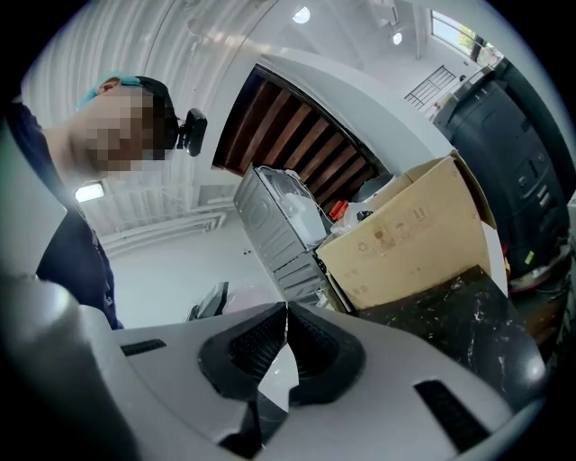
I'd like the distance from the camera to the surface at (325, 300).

Approximately 0.460 m.

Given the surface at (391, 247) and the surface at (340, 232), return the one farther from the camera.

The surface at (340, 232).

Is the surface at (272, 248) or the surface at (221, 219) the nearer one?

The surface at (272, 248).

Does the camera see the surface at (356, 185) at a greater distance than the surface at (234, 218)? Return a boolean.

False

